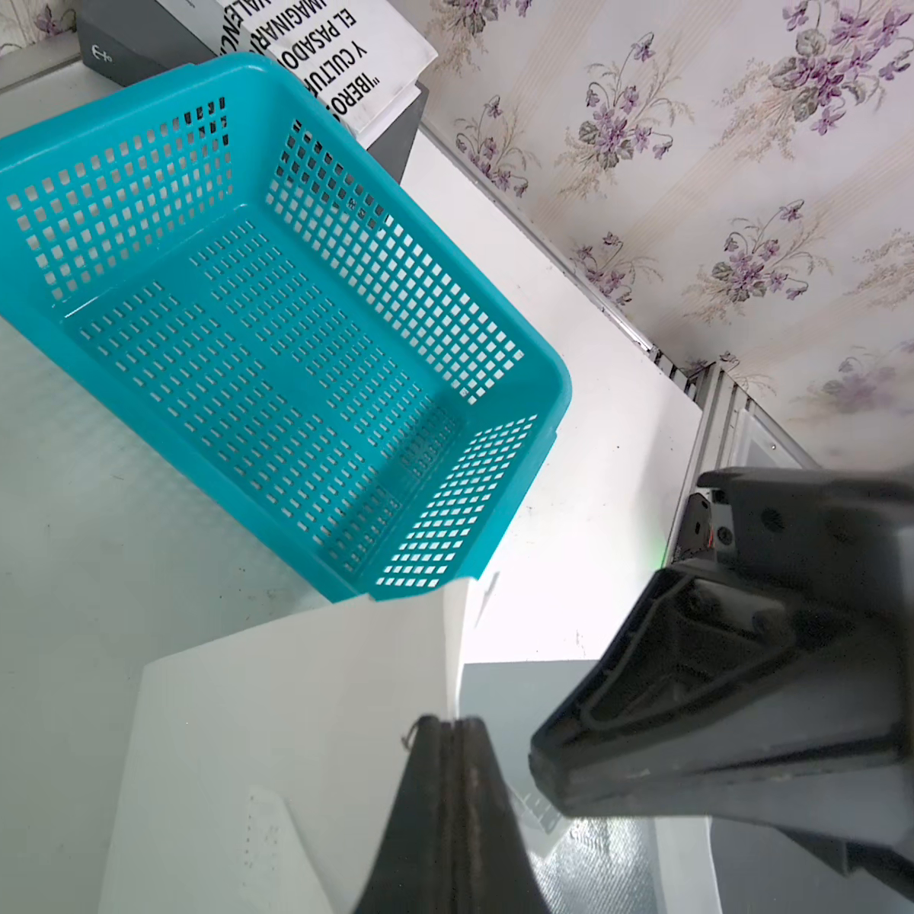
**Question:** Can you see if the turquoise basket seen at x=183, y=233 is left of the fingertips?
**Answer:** Yes.

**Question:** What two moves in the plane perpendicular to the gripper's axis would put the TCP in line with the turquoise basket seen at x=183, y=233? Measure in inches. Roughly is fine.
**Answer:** Left 9 in, up 2 in.

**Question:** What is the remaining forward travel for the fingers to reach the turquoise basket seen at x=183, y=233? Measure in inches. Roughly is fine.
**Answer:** Approx. 15 in.

